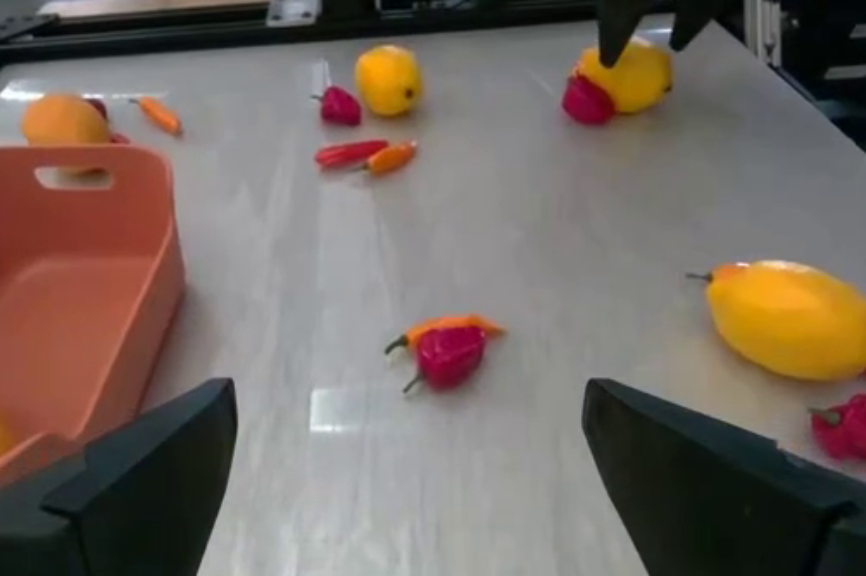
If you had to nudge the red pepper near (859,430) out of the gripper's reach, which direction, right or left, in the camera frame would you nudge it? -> right
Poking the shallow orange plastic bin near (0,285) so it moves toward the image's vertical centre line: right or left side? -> left
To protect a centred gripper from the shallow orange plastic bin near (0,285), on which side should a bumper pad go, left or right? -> left
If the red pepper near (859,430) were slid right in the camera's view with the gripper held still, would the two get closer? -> no
